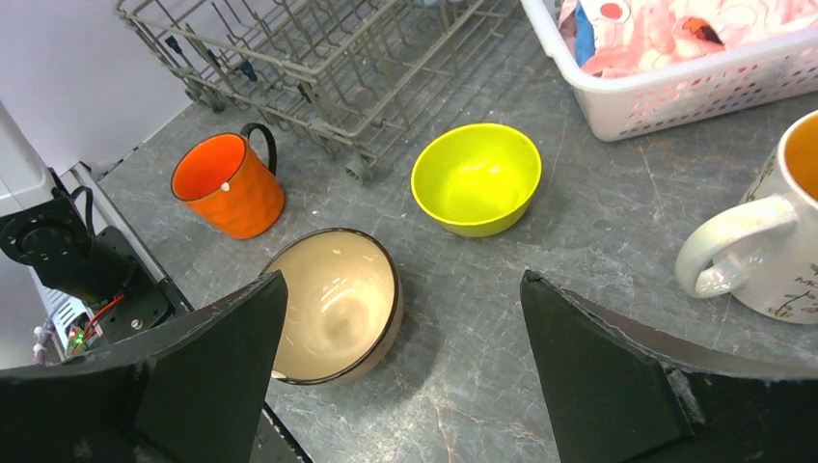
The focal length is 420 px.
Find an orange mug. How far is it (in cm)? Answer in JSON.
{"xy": [226, 185], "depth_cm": 39.9}
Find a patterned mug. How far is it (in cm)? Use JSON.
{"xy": [756, 241], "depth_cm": 24.2}
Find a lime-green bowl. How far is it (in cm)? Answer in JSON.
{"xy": [478, 168], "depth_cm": 41.2}
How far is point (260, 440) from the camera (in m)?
0.342
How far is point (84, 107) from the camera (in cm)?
64.2
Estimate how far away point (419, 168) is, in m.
0.387
